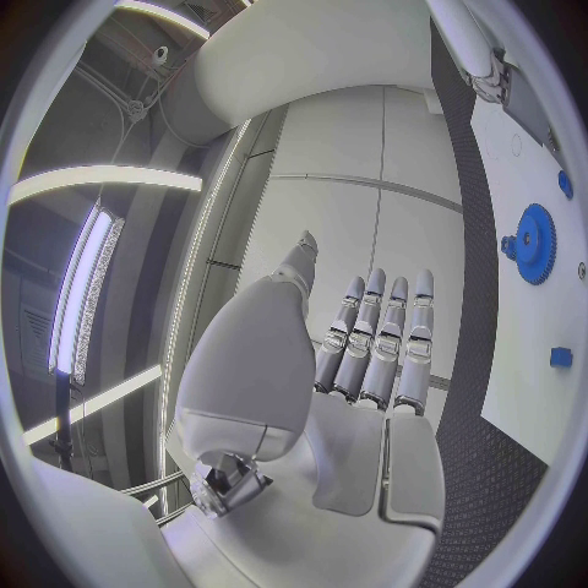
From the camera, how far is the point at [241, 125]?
~5 ft
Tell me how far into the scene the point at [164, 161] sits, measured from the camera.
~4 ft
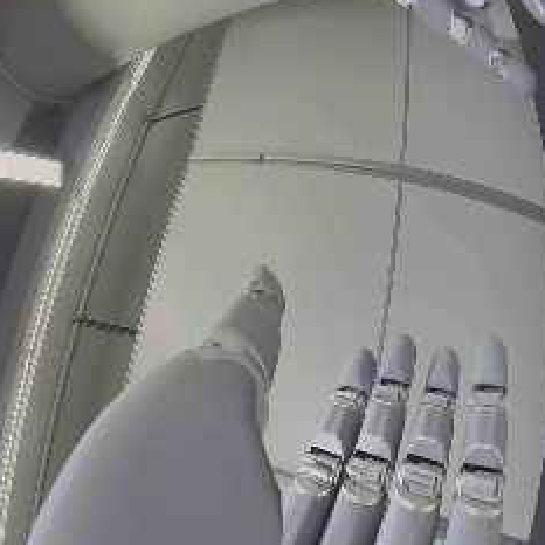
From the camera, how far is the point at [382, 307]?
~3 ft
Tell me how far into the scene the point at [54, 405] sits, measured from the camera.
~5 ft
